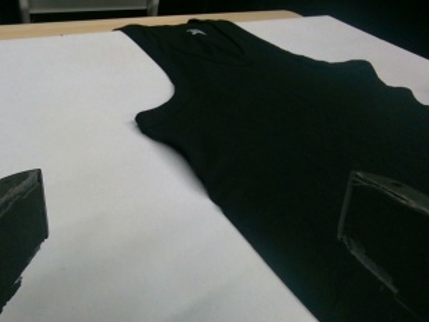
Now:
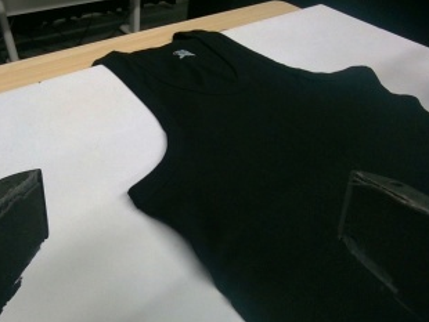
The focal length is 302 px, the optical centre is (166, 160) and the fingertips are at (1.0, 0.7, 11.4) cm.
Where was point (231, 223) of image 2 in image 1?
[228, 152]
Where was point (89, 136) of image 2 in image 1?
[103, 77]
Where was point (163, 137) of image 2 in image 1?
[171, 87]
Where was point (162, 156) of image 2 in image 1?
[169, 99]
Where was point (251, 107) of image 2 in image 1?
[254, 76]
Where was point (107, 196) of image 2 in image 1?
[116, 121]
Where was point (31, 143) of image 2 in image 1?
[49, 75]
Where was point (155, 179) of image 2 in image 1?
[161, 113]
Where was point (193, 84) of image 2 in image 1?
[202, 54]
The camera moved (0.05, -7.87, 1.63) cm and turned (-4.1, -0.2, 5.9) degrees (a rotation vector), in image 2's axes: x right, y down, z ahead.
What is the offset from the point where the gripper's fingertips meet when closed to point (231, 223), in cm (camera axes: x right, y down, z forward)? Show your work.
Same point in image 1: (228, 152)
Lens distortion: small
Corrected for the turn = (228, 152) rotated by (4.1, 0.2, -5.9) degrees = (227, 124)
Parallax in y = 124 − 223 = -99 px
Pixels from centre = 124 − 160 = -36 px
Depth = (focal length × move down − pixels from centre × move ahead) / parallax = (302 × (-7.87) − (-36) × 1.63) / (-99) = (-2376.74 − (-58.68)) / (-99) = -2318.06 / (-99) = 23.4 cm
Right of the camera = (x − centre x) × depth / focal length = (231 − 166) × 23.4 / 302 = 5.0 cm
Down from the camera = (y − centre y) × depth / focal length = (223 − 160) × 23.4 / 302 = 4.9 cm
Offset = (right, down, depth) − fingertips = (5.0, 4.9, 23.4) − (1.0, 0.7, 11.4) = (4.0, 4.2, 12.0) cm
Would the fingertips close on that exact spot? no
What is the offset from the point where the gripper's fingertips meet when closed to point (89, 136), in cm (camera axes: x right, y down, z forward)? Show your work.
Same point in image 1: (103, 77)
Lens distortion: small
Corrected for the turn = (103, 77) rotated by (4.1, 0.2, -5.9) degrees = (93, 60)
Parallax in y = 60 − 136 = -76 px
Pixels from centre = 60 − 160 = -100 px
Depth = (focal length × move down − pixels from centre × move ahead) / parallax = (302 × (-7.87) − (-100) × 1.63) / (-76) = (-2376.74 − (-163)) / (-76) = -2213.74 / (-76) = 29.1 cm
Right of the camera = (x − centre x) × depth / focal length = (89 − 166) × 29.1 / 302 = -7.4 cm
Down from the camera = (y − centre y) × depth / focal length = (136 − 160) × 29.1 / 302 = -2.3 cm
Offset = (right, down, depth) − fingertips = (-7.4, -2.3, 29.1) − (1.0, 0.7, 11.4) = (-8.4, -3.0, 17.7) cm
Would the fingertips close on that exact spot? no
